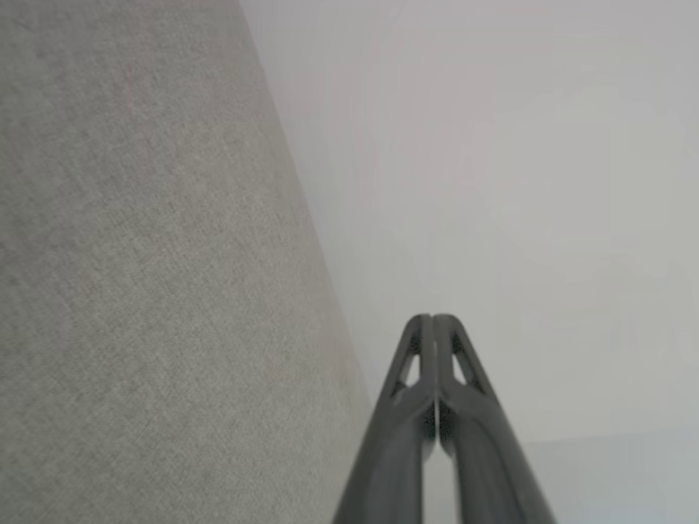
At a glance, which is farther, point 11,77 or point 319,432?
point 319,432

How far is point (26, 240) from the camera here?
0.173 m

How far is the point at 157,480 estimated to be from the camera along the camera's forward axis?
0.211m

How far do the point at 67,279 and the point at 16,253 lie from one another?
0.065 ft

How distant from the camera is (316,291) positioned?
41.5 centimetres

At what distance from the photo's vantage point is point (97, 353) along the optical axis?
19.3 centimetres

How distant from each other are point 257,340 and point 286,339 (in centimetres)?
3.8

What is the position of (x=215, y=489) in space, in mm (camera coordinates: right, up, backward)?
(-68, -117, -244)

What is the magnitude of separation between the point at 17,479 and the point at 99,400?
36mm

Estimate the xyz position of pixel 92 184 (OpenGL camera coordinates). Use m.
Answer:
(-0.103, 0.032, -0.201)

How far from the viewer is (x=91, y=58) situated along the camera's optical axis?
0.209 meters

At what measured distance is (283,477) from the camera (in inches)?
12.01

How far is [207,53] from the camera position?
30.0 cm

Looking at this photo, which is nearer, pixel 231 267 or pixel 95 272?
pixel 95 272

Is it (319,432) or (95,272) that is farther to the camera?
(319,432)

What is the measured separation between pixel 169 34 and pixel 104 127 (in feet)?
0.281

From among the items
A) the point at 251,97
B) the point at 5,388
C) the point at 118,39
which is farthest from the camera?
the point at 251,97

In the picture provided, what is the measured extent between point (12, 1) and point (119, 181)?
0.240ft

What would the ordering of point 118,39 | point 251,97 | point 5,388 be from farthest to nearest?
point 251,97 > point 118,39 > point 5,388

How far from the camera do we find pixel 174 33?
10.52 inches

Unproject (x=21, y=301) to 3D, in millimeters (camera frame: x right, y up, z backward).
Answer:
(-109, -13, -169)

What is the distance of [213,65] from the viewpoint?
304mm

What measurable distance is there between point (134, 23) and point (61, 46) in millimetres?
53
